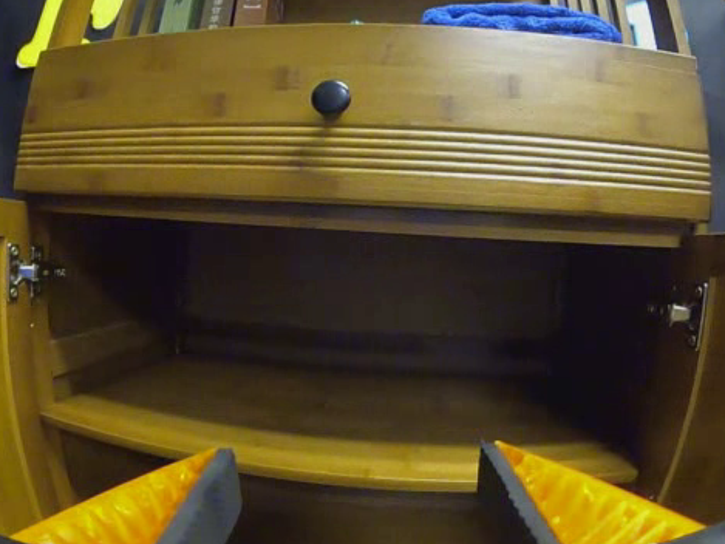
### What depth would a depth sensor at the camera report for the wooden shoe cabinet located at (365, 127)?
I'd say 31.8 centimetres.

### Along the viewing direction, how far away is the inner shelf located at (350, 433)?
Estimated at 46.9 centimetres.

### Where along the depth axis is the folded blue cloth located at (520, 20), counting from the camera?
Roughly 39.7 centimetres.

